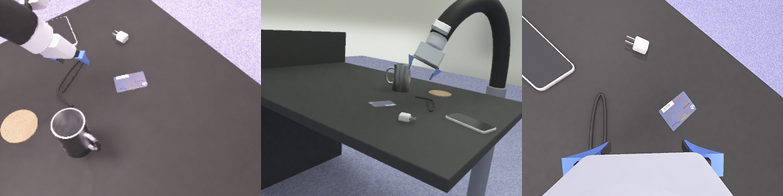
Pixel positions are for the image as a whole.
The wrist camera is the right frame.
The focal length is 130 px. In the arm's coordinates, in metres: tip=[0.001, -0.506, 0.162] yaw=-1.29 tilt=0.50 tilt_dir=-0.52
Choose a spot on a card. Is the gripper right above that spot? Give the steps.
Card: pixel (677, 110)
Spot straight below the gripper: (629, 142)
Offset right in the picture ≈ 0.108 m
Offset up in the picture ≈ 0.066 m
Picture right, in the arm's axes = (cos(yaw), sin(yaw)) = (cos(-1.29), sin(-1.29)) = (0.277, -0.961)
Picture up, in the arm's axes = (-sin(yaw), cos(yaw)) = (0.961, 0.277)
Move = offset right · picture right + offset up · picture up = 0.108 · (0.277, -0.961) + 0.066 · (0.961, 0.277) = (0.093, -0.086) m
Goal = tip + move = (0.001, -0.506) + (0.093, -0.086) = (0.094, -0.592) m
Length of the move = √(0.093² + (-0.086)²) = 0.127 m
Lined up (within 0.02 m)? 0.127 ≥ 0.02, so no
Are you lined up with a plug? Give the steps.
Plug: pixel (638, 44)
Spot straight below the gripper: (629, 142)
Offset right in the picture ≈ 0.011 m
Offset up in the picture ≈ 0.198 m
Picture right, in the arm's axes = (cos(yaw), sin(yaw)) = (cos(-1.29), sin(-1.29)) = (0.277, -0.961)
Picture up, in the arm's axes = (-sin(yaw), cos(yaw)) = (0.961, 0.277)
Move = offset right · picture right + offset up · picture up = 0.011 · (0.277, -0.961) + 0.198 · (0.961, 0.277) = (0.193, 0.044) m
Goal = tip + move = (0.001, -0.506) + (0.193, 0.044) = (0.194, -0.462) m
Length of the move = √(0.193² + 0.044²) = 0.198 m
Lined up (within 0.02 m)? 0.198 ≥ 0.02, so no
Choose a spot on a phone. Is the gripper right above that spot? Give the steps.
Phone: pixel (535, 55)
Spot straight below the gripper: (629, 142)
Offset right in the picture ≈ -0.157 m
Offset up in the picture ≈ 0.143 m
Picture right, in the arm's axes = (cos(yaw), sin(yaw)) = (cos(-1.29), sin(-1.29)) = (0.277, -0.961)
Picture up, in the arm's axes = (-sin(yaw), cos(yaw)) = (0.961, 0.277)
Move = offset right · picture right + offset up · picture up = -0.157 · (0.277, -0.961) + 0.143 · (0.961, 0.277) = (0.094, 0.190) m
Goal = tip + move = (0.001, -0.506) + (0.094, 0.190) = (0.095, -0.316) m
Length of the move = √(0.094² + 0.190²) = 0.212 m
Lined up (within 0.02 m)? 0.212 ≥ 0.02, so no
